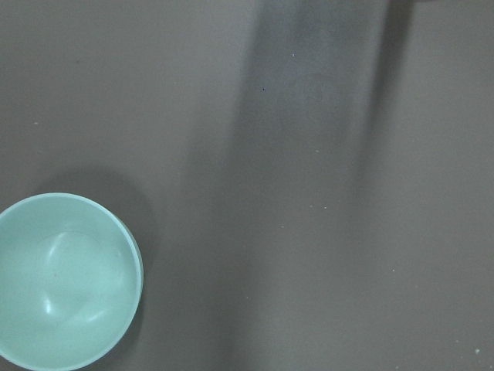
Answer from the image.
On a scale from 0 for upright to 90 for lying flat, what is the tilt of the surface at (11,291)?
Approximately 33°.
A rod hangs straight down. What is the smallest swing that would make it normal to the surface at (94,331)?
Approximately 61°.
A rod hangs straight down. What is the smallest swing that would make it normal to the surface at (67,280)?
Approximately 3°.
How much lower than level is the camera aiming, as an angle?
Approximately 85°.
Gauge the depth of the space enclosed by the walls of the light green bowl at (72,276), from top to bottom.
Approximately 0.050 metres.
